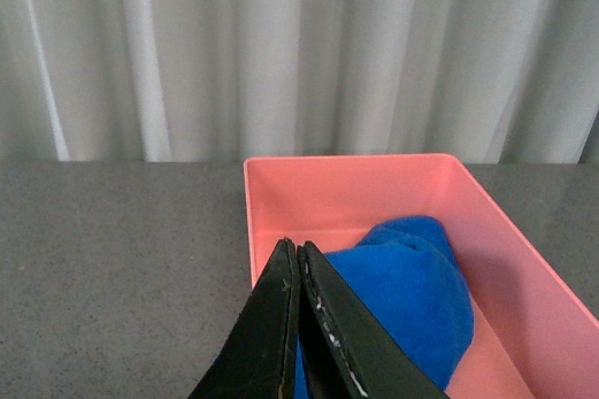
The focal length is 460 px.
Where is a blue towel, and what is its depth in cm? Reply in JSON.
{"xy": [404, 273], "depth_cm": 35.8}
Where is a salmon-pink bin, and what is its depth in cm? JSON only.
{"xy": [539, 358], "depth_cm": 37.0}
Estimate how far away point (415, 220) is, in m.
0.511
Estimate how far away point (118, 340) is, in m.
0.416
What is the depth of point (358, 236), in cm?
54.8
